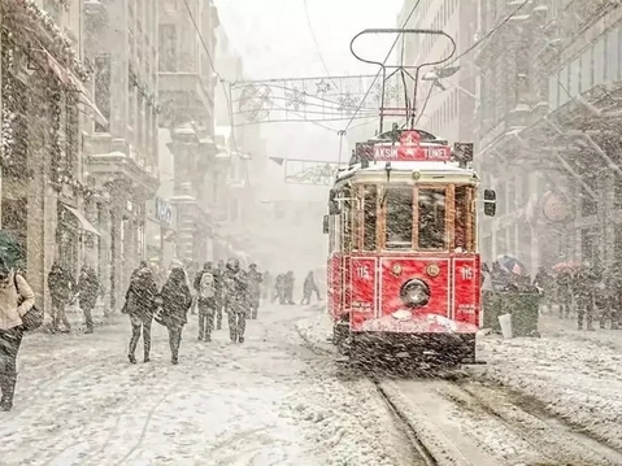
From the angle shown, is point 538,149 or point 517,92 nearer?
point 538,149

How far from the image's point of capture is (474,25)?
162 feet

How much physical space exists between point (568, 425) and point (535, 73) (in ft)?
97.8

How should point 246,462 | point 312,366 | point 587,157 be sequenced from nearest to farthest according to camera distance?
1. point 246,462
2. point 312,366
3. point 587,157

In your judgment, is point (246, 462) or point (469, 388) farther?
point (469, 388)

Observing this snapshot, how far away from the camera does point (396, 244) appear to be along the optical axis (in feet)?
44.8

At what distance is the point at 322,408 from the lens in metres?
10.2

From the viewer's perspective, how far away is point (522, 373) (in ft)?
45.3

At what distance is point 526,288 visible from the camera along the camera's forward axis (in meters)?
21.2

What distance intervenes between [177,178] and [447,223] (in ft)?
126

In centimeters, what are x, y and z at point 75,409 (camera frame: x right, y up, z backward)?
(-240, -181, -1014)

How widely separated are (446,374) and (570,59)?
67.5ft

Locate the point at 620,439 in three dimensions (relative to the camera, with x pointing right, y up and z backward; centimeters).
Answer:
(264, -177, -862)

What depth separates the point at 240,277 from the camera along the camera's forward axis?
67.7 ft

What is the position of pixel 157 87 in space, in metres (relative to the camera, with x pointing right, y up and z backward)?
(-6.93, 6.58, -44.94)

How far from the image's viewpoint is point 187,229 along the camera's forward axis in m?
50.1

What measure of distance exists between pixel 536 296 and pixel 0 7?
12.7m

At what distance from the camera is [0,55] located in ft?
68.1

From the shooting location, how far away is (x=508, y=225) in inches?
1695

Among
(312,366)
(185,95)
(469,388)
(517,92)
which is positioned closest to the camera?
(469,388)

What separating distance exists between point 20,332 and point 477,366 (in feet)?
24.5

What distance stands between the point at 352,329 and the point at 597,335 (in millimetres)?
10598

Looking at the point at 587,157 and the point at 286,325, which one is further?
the point at 587,157
